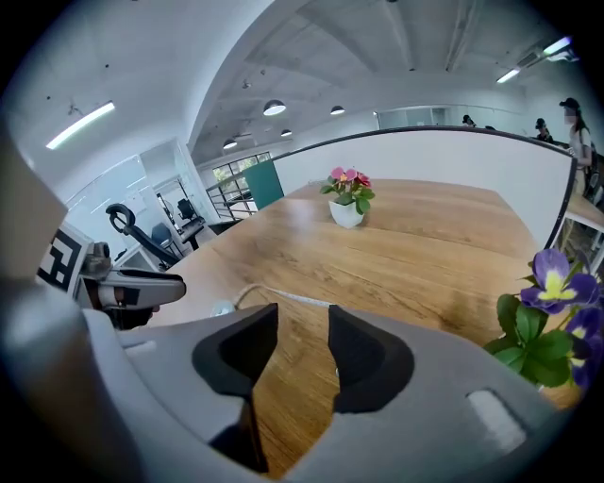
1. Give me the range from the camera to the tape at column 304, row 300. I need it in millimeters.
212 millimetres, roughly.
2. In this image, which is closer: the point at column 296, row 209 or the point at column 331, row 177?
It's the point at column 331, row 177.
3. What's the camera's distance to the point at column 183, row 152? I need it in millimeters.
About 2292 millimetres from the camera.
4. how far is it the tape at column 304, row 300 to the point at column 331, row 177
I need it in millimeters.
261 millimetres
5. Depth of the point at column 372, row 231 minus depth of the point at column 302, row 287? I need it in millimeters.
78 millimetres, approximately.
